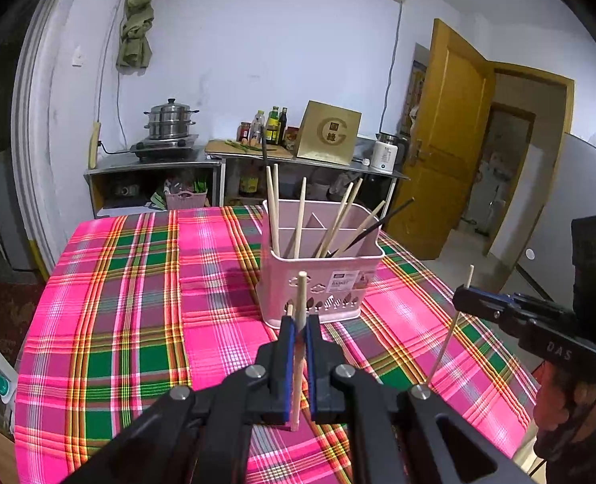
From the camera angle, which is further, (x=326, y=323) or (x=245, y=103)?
(x=245, y=103)

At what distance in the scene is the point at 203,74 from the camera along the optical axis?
1178 millimetres

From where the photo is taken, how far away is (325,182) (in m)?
1.679

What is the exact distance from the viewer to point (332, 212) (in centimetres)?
35.2

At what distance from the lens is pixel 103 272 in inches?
12.53

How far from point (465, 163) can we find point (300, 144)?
1422 mm

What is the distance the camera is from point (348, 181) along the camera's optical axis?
5.395 ft

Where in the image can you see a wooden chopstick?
[298,344]

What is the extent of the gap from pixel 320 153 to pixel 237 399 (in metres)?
1.285

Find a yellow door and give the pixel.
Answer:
(442, 145)

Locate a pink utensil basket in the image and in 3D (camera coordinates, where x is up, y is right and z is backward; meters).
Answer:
[322, 272], at (-0.036, 0.028, -0.281)

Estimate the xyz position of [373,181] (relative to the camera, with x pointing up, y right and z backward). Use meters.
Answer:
(0.442, 0.547, -1.694)

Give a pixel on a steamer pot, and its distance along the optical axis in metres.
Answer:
(170,121), 1.023 metres

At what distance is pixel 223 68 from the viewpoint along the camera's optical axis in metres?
1.198

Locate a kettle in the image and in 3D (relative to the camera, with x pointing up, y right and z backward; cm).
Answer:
[386, 157], at (50.0, 50.9, -130.7)

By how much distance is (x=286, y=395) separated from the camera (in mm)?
69

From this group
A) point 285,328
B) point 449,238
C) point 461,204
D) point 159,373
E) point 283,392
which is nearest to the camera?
point 283,392

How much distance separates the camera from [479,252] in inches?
100.78

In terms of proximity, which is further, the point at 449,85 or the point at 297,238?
the point at 449,85

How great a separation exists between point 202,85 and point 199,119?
0.226m

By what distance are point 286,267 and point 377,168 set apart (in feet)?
4.210

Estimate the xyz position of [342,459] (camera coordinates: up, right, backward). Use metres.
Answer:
(-0.209, 0.044, -0.165)

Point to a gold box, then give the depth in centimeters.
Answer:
(328, 133), 116.4 centimeters
